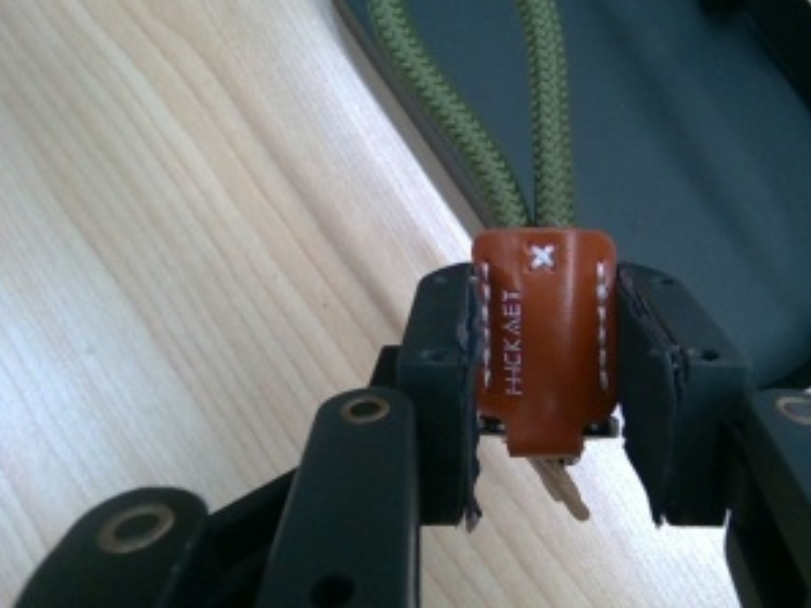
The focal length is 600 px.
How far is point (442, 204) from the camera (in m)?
0.24
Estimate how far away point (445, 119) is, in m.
0.11
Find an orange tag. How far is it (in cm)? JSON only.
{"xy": [546, 269], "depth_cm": 9.7}
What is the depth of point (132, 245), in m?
0.23
